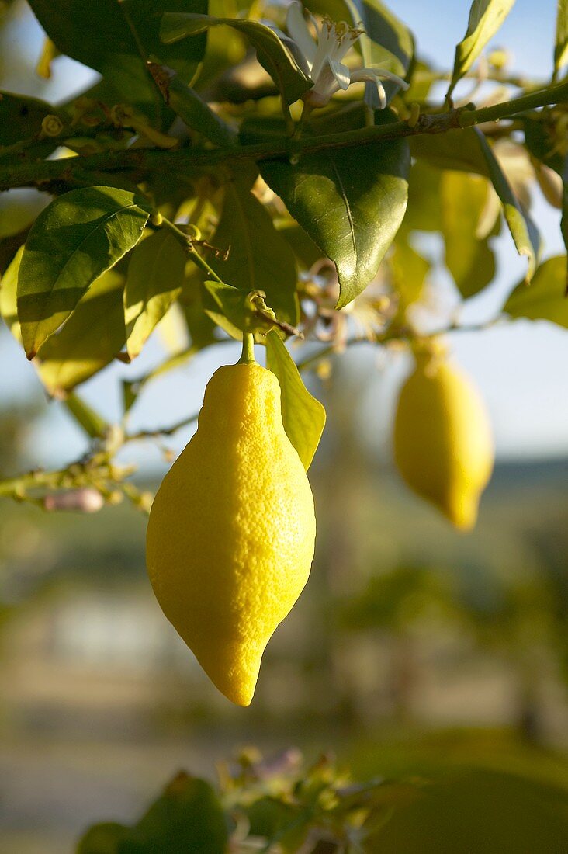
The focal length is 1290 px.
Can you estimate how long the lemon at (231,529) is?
0.102 m.
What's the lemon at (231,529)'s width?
0.051 m.
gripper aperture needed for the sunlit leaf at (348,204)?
0.044 m.
